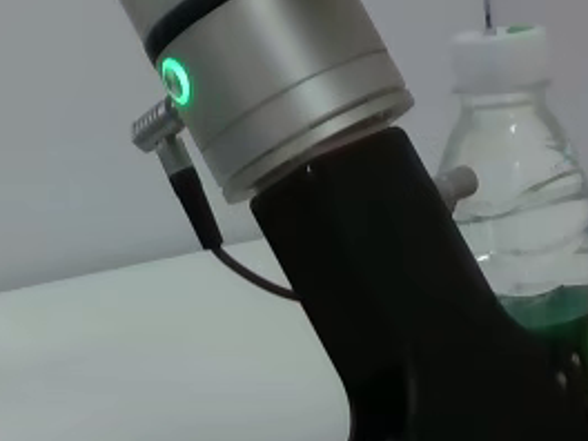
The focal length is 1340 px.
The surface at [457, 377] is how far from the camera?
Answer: It's 0.332 meters away.
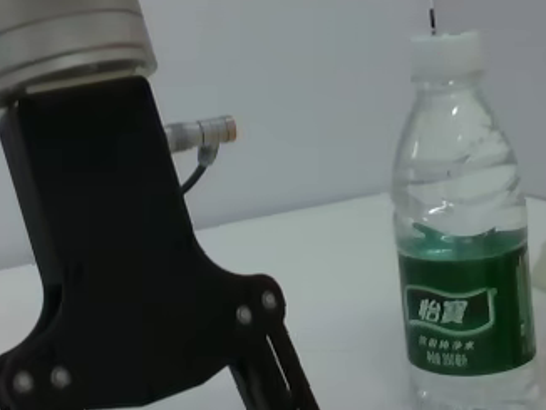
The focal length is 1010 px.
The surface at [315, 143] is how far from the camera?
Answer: It's 0.975 meters away.
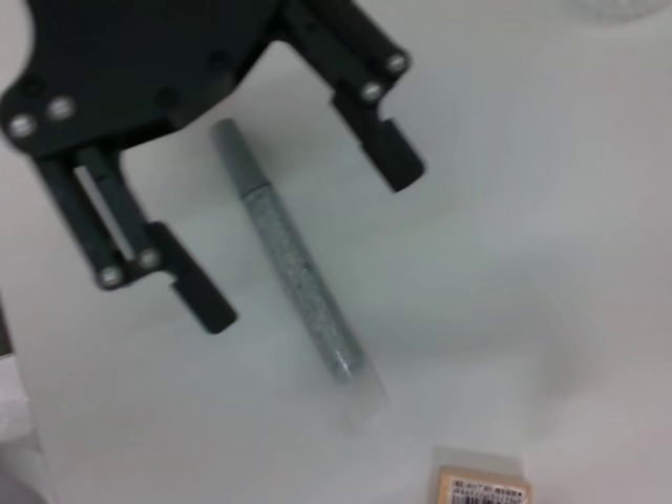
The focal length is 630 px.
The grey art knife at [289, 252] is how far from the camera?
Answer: It's 0.242 meters away.
